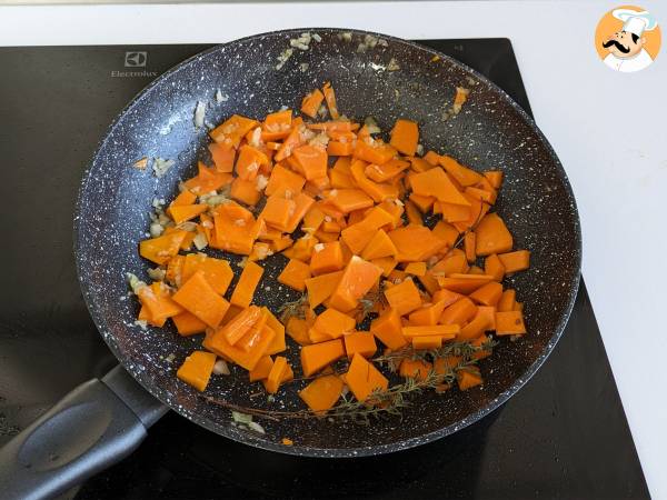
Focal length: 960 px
<question>How far from the orange pumpkin piece located at (239,352) is the spot at (541,38)?</question>
<answer>about 325mm</answer>
<question>Is the diced pumpkin cube located at (201,300) or is the pan rim the farther one from the camera?</question>
<answer>the diced pumpkin cube</answer>
<question>how far between the pan rim located at (309,449) and the fresh thyme sprig located at (379,397)</question>
<answer>about 62mm</answer>
